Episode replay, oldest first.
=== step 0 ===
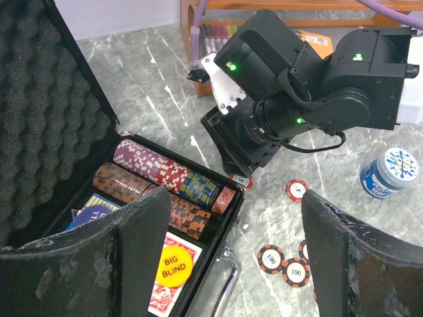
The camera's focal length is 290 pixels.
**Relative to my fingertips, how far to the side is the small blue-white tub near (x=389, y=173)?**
Probably 22.4 centimetres right.

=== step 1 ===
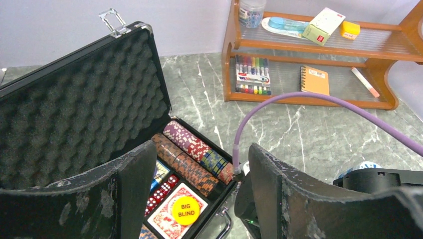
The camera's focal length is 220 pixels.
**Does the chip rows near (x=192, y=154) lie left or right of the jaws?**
Pretty sure it's left.

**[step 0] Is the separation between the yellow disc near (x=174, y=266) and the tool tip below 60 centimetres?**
Yep.

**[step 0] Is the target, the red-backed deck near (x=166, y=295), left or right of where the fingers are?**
For the red-backed deck near (x=166, y=295), it's left.

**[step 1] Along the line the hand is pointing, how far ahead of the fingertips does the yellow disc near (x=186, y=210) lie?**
About 3.6 centimetres along the axis.

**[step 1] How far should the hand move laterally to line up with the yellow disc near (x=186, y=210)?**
3.8 centimetres left, more or less.

